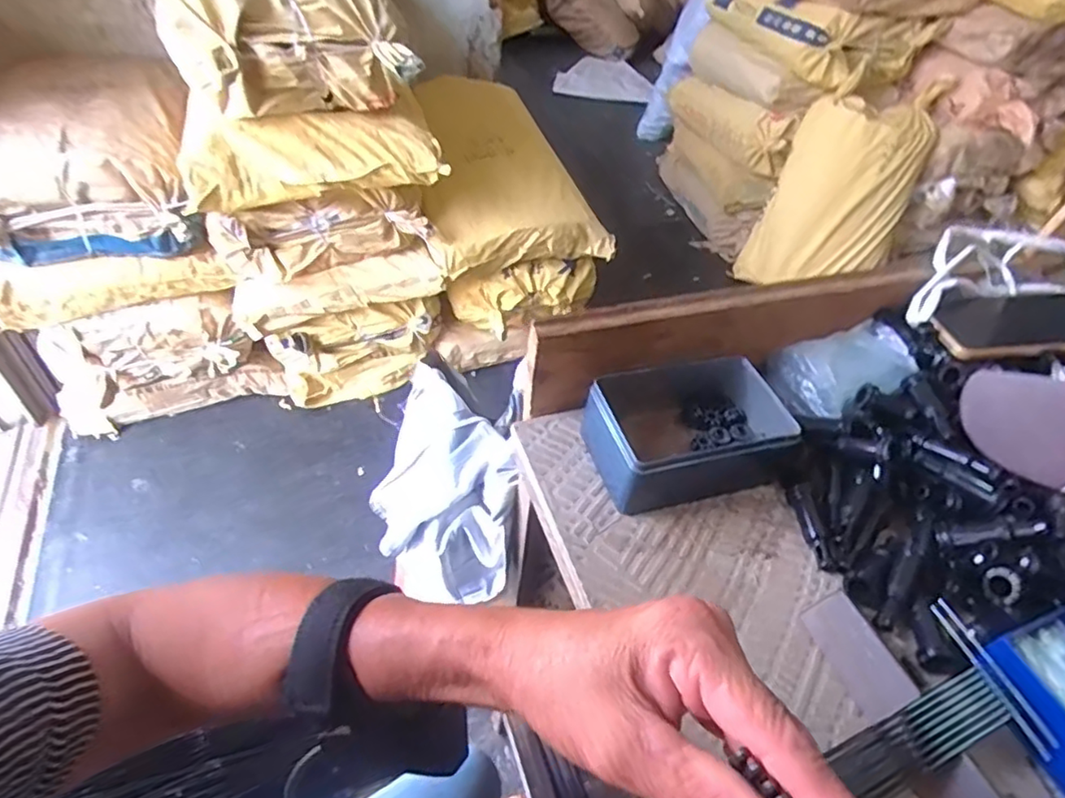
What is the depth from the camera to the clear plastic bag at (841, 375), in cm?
59.1
